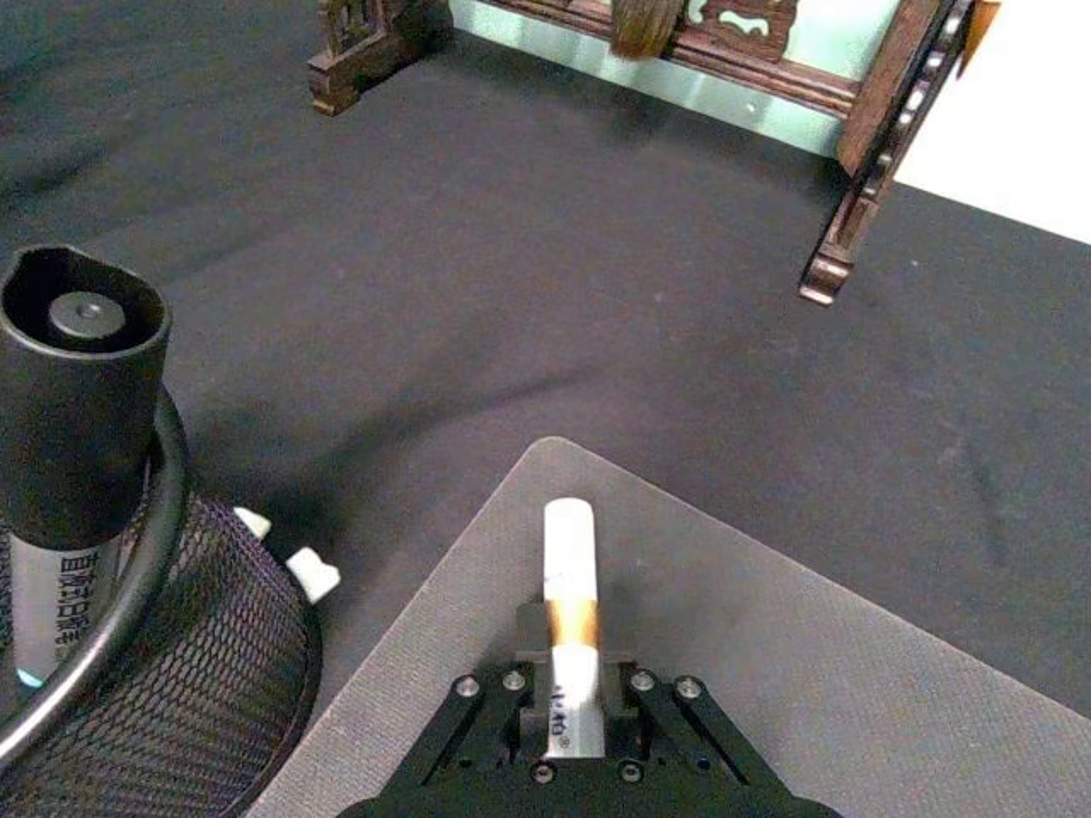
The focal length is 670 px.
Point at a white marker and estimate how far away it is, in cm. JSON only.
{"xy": [577, 737], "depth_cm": 14.2}
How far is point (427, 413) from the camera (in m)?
0.230
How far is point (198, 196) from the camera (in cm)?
29.4
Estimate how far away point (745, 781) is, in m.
0.112
